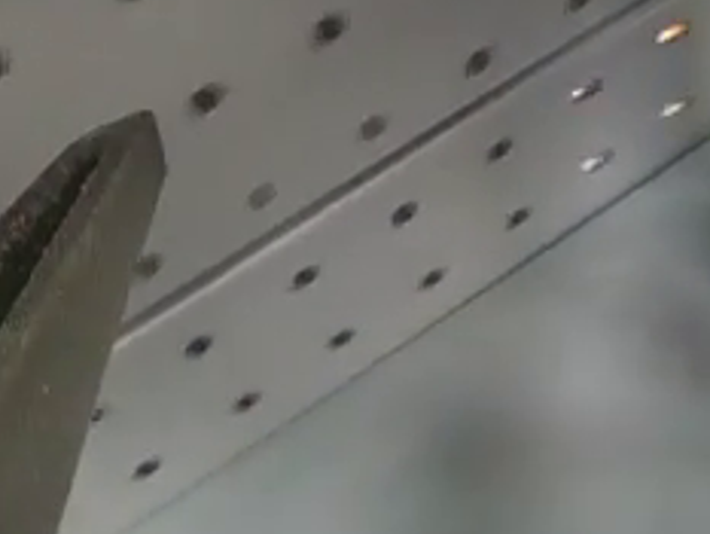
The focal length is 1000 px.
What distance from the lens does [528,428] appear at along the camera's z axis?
21.4 centimetres

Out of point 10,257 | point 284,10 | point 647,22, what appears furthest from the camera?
point 647,22

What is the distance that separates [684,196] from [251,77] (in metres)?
0.120

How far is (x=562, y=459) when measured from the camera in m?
0.208

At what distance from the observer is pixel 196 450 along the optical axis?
0.221m

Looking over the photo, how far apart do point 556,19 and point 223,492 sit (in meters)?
0.123

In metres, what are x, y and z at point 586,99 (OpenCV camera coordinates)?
(0.051, -0.037, 0.216)

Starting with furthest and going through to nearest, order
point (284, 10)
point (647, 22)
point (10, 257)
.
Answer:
point (647, 22) > point (284, 10) > point (10, 257)

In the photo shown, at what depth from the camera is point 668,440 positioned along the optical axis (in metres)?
0.205

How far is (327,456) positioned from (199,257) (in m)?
0.058

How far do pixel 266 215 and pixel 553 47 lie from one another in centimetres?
6.8

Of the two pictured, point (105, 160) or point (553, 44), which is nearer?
point (105, 160)

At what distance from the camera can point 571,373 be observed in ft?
0.719

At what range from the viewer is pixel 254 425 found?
226 millimetres

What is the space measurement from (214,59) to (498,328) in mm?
98

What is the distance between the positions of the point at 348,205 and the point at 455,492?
0.064 m

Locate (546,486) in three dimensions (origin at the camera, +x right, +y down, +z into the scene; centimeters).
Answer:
(4.0, 4.5, 20.5)

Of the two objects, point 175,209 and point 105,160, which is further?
point 175,209

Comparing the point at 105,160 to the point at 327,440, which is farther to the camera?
the point at 327,440

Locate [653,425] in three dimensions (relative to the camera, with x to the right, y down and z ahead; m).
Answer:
(0.063, 0.033, 0.207)

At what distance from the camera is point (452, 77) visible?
0.636 ft

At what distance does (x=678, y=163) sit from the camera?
246 millimetres

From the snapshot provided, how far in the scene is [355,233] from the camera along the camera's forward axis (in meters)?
0.207
